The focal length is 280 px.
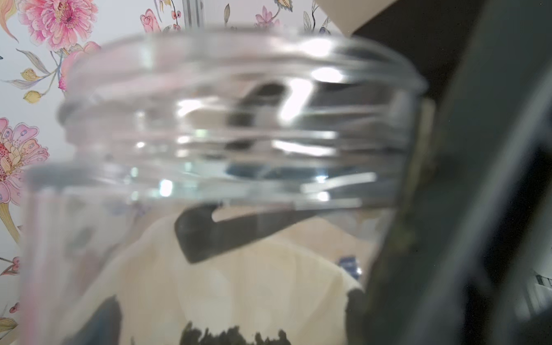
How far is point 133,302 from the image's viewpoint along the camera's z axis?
0.778ft

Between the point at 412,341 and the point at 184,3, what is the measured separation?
29.62 inches

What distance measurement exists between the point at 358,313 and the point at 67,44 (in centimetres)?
56.3

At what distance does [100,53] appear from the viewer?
0.458 m

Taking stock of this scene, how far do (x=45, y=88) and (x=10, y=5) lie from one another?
116mm

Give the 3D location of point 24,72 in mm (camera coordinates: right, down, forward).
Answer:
(-393, -146, 376)

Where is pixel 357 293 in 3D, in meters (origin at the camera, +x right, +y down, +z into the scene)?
(0.058, 0.082, 0.218)

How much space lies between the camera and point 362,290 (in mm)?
232

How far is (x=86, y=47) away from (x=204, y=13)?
0.312 meters

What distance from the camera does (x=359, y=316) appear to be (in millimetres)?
93

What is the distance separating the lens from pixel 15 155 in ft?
1.285

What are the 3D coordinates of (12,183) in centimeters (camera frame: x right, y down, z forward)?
(-42.7, 1.7, 39.7)

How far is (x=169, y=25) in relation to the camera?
0.615m

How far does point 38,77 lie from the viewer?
1.292ft

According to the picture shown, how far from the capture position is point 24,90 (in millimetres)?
382

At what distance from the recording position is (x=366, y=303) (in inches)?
3.31
